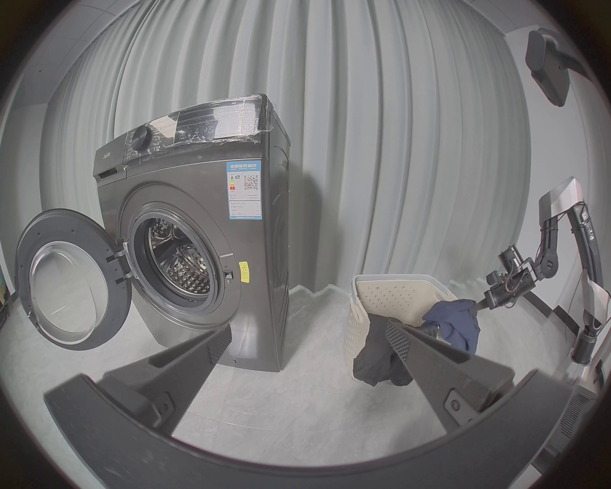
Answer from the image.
<question>How far does the spot at pixel [180, 122] lie from the point of view of this shot in metres?</question>
<answer>0.233</answer>
<question>How far away from the viewer does the spot at pixel [255, 335] sit in metres?</question>
<answer>0.437</answer>
<question>Going by depth from the camera, is the spot at pixel [223, 372] the nearer one relative to the spot at pixel [325, 282]? (Y/N)</question>
<answer>Y</answer>
